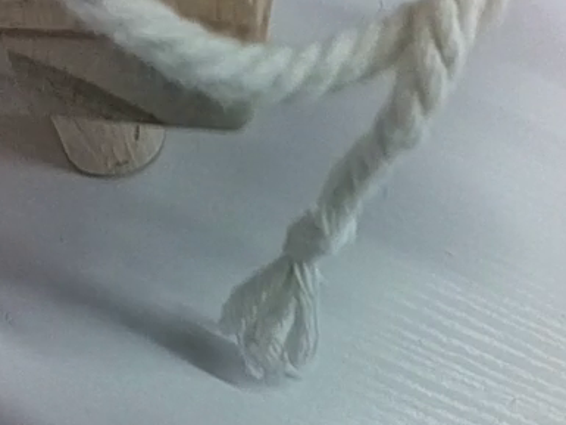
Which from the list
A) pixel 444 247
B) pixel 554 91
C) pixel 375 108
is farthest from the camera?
pixel 554 91

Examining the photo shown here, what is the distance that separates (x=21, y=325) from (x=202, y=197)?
2.79 inches

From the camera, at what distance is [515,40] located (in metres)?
0.250

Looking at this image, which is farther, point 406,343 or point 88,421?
point 406,343

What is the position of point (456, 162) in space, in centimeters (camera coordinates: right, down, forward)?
(6.8, -2.0, 18.7)

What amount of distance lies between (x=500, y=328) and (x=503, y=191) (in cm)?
5.9

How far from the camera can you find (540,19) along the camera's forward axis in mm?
271

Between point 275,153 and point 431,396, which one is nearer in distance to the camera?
point 431,396

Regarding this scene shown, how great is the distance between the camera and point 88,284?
5.56 inches

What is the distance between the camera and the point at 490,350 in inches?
5.65

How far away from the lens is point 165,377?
12.9cm

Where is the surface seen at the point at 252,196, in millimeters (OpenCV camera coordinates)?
(-10, -5, 166)

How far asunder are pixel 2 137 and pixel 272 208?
107 millimetres

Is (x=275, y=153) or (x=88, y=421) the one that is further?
(x=275, y=153)

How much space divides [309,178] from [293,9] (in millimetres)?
107

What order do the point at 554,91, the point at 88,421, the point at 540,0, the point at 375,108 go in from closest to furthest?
the point at 88,421 < the point at 375,108 < the point at 554,91 < the point at 540,0

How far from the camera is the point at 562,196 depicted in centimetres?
18.5

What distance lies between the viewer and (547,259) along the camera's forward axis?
166 millimetres

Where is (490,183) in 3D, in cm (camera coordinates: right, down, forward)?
(8.1, -1.1, 18.4)

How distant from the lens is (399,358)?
140 millimetres

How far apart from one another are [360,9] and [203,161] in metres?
0.129

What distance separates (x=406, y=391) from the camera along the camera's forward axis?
0.134 metres

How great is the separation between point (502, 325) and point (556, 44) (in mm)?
196
